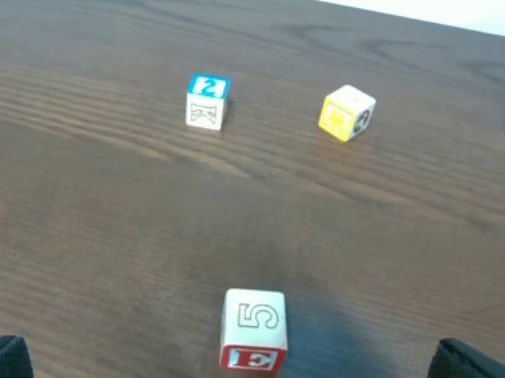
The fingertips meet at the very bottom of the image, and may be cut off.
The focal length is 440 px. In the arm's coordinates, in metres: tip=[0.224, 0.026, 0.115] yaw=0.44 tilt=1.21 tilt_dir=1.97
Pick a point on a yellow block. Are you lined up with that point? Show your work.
Yellow block: at (337, 119)
Spot straight below the gripper: below the picture
Offset right in the picture ≈ 0.101 m
Offset up in the picture ≈ 0.251 m
Picture right, in the arm's axes = (cos(yaw), sin(yaw)) = (cos(0.44), sin(0.44)) = (0.905, 0.426)
Picture up, in the arm's axes = (-sin(yaw), cos(yaw)) = (-0.426, 0.905)
Move = offset right · picture right + offset up · picture up = 0.101 · (0.905, 0.426) + 0.251 · (-0.426, 0.905) = (-0.016, 0.270) m
Target = tip + move = (0.224, 0.026) + (-0.016, 0.270) = (0.208, 0.296) m
Distance to move = √((-0.016)² + 0.270²) = 0.270 m
Lined up (within 0.02 m)? 0.270 ≥ 0.02, so no
